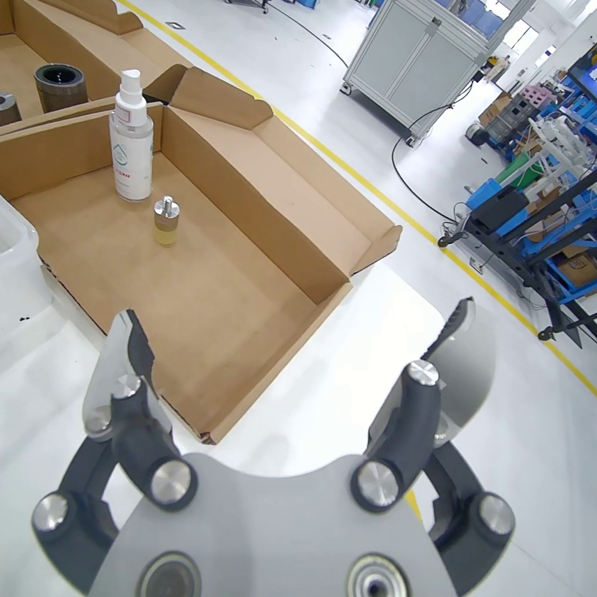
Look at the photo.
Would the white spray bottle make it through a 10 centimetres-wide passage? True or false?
True.
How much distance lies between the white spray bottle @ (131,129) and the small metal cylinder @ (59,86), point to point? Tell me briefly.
13 centimetres or so.
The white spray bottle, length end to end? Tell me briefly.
Probably 14 centimetres.
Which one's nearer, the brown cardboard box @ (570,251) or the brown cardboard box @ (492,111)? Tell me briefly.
Going with the brown cardboard box @ (570,251).
